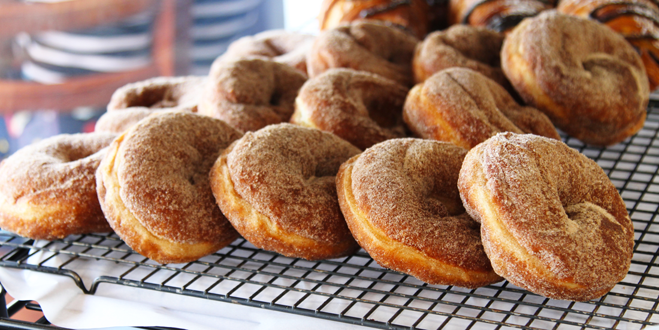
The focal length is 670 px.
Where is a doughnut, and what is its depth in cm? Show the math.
Location: (547, 216)
Endpoints: (474, 147), (616, 282)
Size in pixels = sqrt((616 - 474)**2 + (282 - 147)**2) = 196 px
Physical size ~ 9.2 cm
Depth = focal length * physical size / size in pixels = 670 * 9.2 / 196 = 31.4 cm
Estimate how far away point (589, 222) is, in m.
0.319
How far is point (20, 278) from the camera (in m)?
0.379
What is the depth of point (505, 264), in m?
0.313
